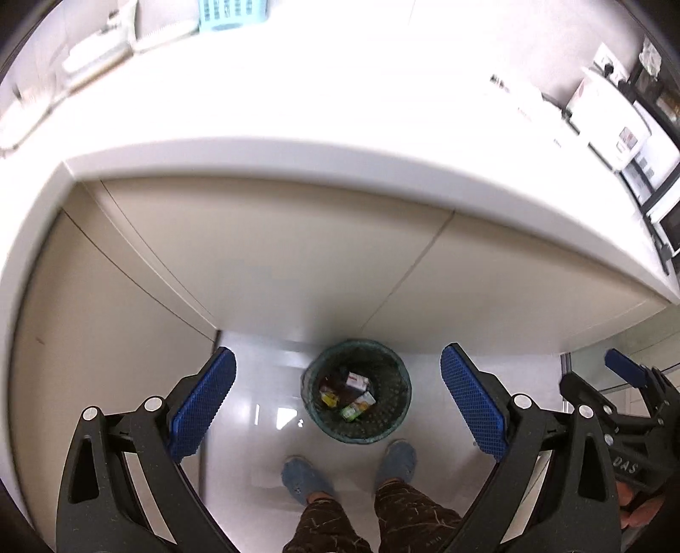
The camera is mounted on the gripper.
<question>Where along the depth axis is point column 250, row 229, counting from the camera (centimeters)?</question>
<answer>Somewhere near 27.2cm.</answer>
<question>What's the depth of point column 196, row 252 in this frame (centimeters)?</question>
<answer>33.0cm.</answer>
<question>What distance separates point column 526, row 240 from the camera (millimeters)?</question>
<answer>234mm from the camera.</answer>
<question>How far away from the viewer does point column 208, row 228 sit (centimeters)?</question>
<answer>Depth: 27.4cm.</answer>
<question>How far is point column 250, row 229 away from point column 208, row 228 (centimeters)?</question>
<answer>Close to 5.4cm.</answer>
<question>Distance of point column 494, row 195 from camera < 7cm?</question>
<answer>No</answer>
